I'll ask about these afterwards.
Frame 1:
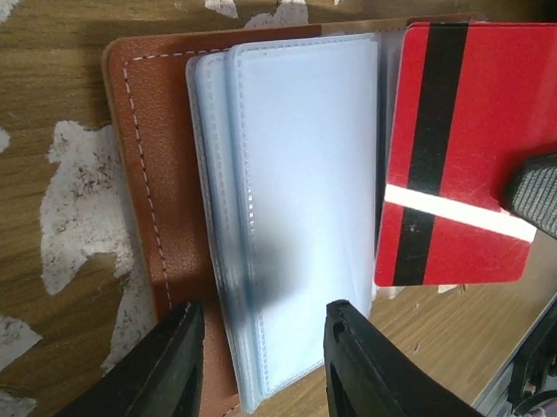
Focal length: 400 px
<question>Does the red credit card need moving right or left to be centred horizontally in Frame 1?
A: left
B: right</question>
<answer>A</answer>
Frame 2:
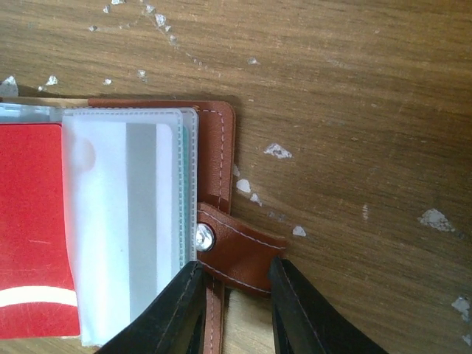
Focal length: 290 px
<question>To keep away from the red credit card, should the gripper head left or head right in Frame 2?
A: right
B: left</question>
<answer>A</answer>
